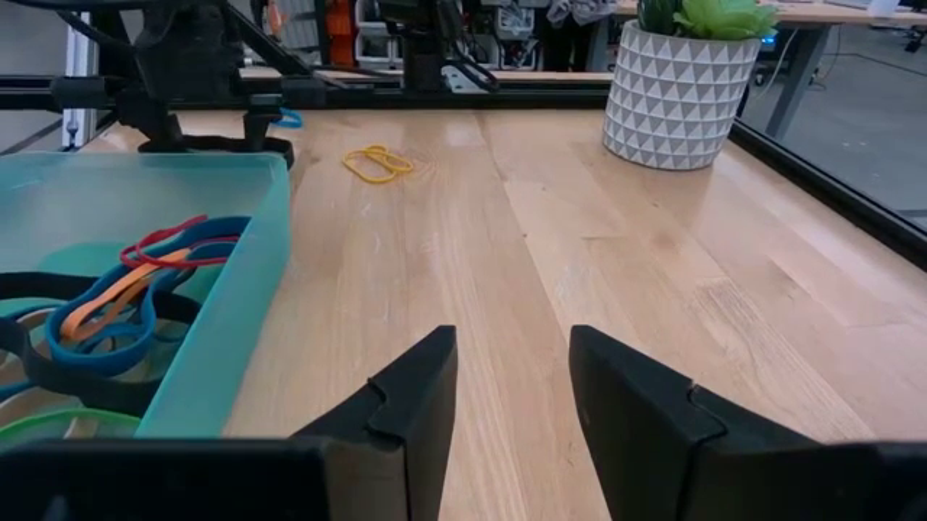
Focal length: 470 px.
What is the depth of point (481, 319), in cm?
29.6
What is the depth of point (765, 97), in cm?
304.7
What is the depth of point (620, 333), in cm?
29.0
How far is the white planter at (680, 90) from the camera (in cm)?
43.1
